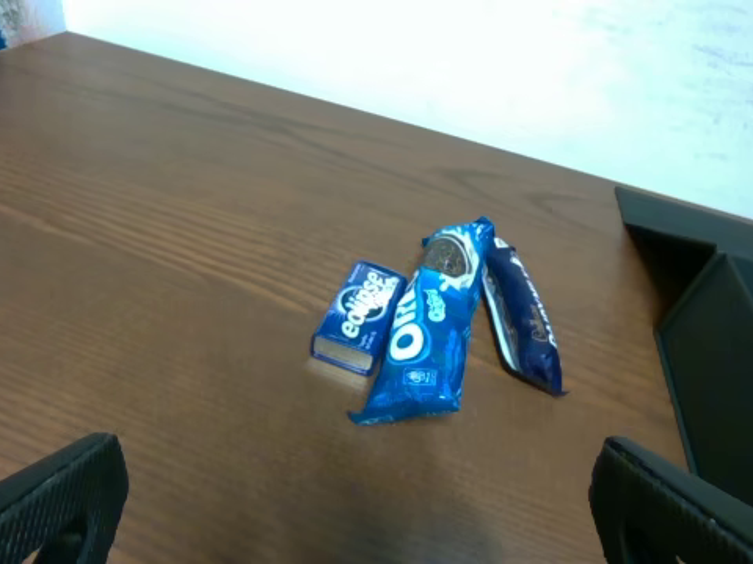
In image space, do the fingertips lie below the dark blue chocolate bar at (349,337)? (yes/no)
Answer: Yes.
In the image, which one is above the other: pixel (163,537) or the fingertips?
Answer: The fingertips.
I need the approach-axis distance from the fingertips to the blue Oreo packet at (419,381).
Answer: About 14.4 centimetres.
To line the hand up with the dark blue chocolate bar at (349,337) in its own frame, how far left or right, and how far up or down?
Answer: Left by 0.3 centimetres / down by 8.4 centimetres.
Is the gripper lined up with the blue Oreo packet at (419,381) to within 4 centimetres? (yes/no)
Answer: No.
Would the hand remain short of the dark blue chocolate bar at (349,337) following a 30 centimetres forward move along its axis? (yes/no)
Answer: No.
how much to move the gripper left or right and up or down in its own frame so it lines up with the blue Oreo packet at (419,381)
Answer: Right by 3.4 centimetres / down by 9.0 centimetres.
